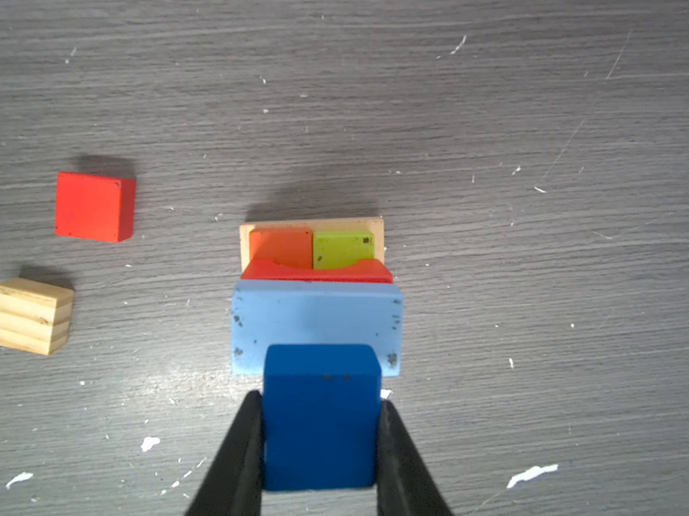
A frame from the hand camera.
Is the dark blue block near (322, 380) small enough across to fit a 5 cm opening? Answer yes or no. yes
How far off is the red cube near (94, 199) from whoever took this picture? Give it in cm. Round it. Tell me briefly. Around 17 cm.
how far away is the dark blue block near (322, 380) from the camera in this shot
Give it in cm. Round it. Tell me briefly. The camera is 8 cm from the dark blue block near (322, 380).
